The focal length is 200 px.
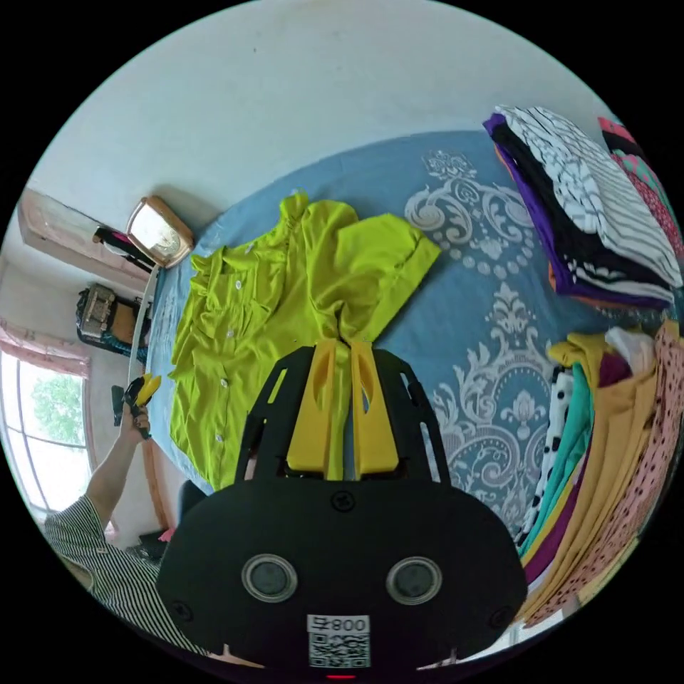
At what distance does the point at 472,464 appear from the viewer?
0.649 ft

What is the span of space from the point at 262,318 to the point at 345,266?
0.647 feet

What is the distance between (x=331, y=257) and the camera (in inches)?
12.89

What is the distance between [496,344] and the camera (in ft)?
0.695

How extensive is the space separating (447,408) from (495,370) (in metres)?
0.078

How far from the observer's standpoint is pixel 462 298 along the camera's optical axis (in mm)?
242

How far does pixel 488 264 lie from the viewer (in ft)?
0.757

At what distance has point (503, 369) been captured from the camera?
0.667 feet

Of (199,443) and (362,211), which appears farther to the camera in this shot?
(199,443)

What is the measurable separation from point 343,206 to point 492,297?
0.313 meters

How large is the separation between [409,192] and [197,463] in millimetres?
836

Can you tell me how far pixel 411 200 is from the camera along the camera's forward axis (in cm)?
29.9

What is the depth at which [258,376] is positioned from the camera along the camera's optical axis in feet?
1.198

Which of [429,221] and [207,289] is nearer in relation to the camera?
[429,221]

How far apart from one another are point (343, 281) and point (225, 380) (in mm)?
340

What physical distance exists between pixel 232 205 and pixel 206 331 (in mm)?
549

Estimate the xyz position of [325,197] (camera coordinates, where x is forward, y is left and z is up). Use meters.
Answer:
(0.385, 0.044, 0.345)

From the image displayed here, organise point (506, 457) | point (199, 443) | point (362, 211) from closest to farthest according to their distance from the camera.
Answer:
1. point (506, 457)
2. point (362, 211)
3. point (199, 443)

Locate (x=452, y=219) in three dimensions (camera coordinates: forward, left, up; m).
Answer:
(0.263, -0.177, 0.212)

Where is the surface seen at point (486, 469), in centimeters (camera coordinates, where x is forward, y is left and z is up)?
(18.8, -18.1, -15.5)

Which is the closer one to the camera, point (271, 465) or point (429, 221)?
point (271, 465)

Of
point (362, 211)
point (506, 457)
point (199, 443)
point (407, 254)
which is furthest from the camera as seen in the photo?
point (199, 443)

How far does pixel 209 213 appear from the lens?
62.9 cm
